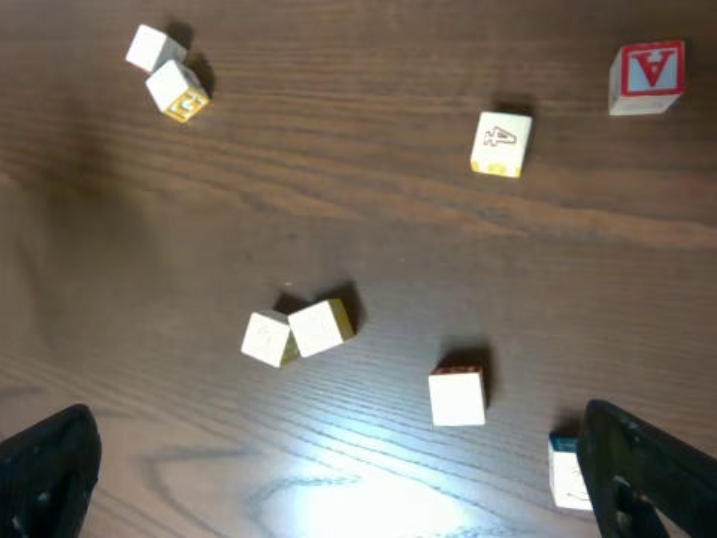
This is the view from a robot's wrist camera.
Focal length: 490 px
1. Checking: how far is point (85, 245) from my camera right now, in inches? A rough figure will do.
about 16 in
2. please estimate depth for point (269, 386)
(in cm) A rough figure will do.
about 36 cm
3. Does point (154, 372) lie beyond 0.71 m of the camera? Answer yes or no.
no
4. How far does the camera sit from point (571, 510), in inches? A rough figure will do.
about 12 in
